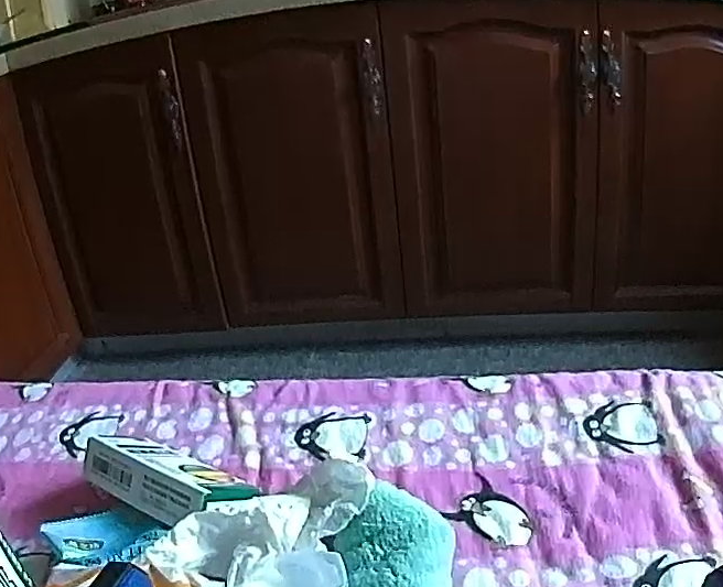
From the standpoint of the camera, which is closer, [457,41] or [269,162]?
[457,41]

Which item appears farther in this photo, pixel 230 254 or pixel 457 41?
pixel 230 254

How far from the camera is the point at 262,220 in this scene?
1.378 meters

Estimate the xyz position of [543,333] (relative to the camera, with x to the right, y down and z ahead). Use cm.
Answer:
(39.3, 8.2, 143.6)

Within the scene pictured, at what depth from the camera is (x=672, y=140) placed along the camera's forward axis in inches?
47.48

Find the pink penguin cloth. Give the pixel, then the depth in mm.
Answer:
(629,484), 362 mm

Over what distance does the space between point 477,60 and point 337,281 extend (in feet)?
1.759

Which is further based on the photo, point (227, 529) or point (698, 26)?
point (698, 26)

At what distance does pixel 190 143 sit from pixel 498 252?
0.657m

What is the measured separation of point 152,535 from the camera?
1.093 ft

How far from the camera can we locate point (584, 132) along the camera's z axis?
122.6 centimetres

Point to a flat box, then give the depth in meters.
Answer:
[158,478], 0.354 meters

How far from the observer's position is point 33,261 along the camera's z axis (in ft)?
4.458

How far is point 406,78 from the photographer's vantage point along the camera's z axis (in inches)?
48.07

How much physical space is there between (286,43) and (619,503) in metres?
1.076

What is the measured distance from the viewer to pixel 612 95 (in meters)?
1.184

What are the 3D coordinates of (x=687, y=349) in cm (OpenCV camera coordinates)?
(70.7, 10.9, 136.3)

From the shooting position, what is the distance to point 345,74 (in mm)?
1226

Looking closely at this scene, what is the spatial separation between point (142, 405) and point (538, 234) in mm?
1007
